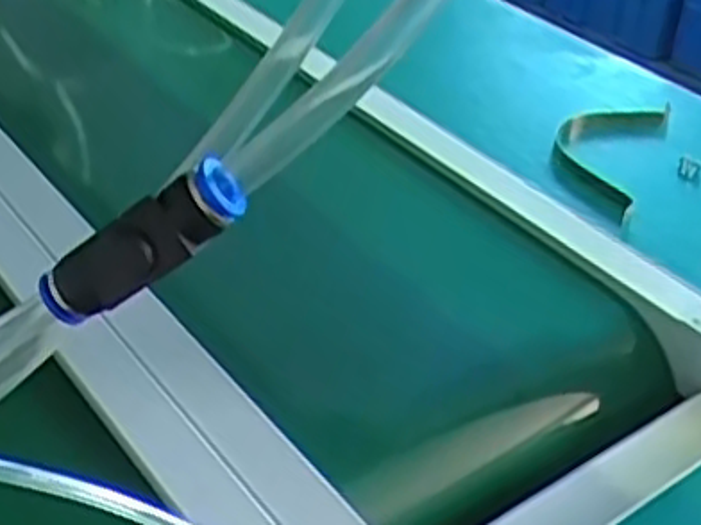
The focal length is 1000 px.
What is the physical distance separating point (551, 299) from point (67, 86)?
108.6cm

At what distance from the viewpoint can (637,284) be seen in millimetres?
745

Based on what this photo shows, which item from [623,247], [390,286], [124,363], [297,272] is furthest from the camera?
[297,272]

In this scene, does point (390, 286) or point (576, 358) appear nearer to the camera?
point (576, 358)

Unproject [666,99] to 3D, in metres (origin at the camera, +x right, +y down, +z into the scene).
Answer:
(0.297, -0.154, 0.933)

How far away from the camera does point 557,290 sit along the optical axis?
2.610ft

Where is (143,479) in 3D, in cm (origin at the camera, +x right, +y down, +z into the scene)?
(-12.0, 12.6, 58.7)

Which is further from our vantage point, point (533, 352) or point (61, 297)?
point (533, 352)

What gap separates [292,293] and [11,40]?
2.565 ft

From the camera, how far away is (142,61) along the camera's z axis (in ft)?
5.038

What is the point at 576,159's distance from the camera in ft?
2.860

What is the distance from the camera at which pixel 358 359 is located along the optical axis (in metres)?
1.080

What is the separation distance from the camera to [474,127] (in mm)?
912

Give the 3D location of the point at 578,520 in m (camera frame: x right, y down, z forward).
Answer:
(0.147, 0.166, 0.640)

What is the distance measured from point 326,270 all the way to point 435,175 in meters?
0.208

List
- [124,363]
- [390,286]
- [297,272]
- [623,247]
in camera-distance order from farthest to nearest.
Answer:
[297,272]
[390,286]
[623,247]
[124,363]

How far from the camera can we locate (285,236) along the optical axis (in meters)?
1.075

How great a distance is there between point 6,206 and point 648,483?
1.717ft

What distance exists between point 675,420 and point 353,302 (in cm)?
42.0

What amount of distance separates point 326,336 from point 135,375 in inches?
18.84

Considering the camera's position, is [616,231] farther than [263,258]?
No

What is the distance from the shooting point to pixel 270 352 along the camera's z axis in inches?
47.88

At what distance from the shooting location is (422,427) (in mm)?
1043
